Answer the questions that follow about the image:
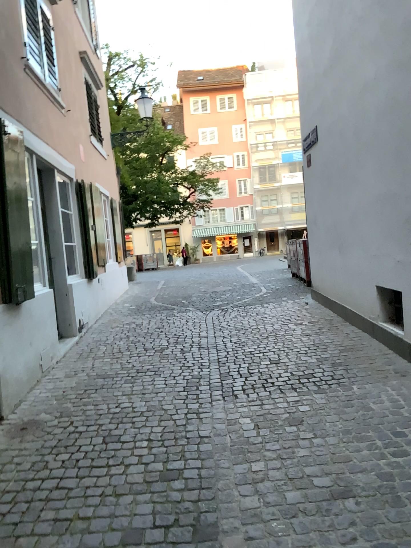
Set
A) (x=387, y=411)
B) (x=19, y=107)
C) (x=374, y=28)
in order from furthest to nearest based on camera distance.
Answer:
(x=19, y=107), (x=374, y=28), (x=387, y=411)

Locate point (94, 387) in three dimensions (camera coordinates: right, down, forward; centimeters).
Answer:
(-97, 105, 401)

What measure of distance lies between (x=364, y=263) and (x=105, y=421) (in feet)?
9.92

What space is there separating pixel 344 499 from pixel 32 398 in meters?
2.69

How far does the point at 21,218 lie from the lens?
393 centimetres

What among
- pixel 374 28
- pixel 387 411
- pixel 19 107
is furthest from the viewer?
pixel 19 107

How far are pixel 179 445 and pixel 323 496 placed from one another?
0.99 metres

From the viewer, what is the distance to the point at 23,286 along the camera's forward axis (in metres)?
3.93

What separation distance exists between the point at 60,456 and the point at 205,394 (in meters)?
1.25

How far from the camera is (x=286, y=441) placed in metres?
2.77

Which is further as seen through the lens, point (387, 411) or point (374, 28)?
point (374, 28)

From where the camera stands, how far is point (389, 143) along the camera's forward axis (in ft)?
13.4

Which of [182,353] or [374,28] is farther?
[182,353]

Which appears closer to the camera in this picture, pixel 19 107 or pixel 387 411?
pixel 387 411

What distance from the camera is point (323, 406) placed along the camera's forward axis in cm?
321

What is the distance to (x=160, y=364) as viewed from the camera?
4.62 meters

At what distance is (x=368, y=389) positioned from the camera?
342 centimetres

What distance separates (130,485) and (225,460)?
55 centimetres

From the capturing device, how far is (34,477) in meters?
2.60

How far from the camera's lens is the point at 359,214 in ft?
15.5

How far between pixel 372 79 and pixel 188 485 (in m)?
3.72

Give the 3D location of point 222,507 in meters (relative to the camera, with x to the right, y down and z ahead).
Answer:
(0.09, 1.15, 2.20)

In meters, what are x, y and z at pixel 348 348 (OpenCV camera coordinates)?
(1.41, 0.79, 4.48)
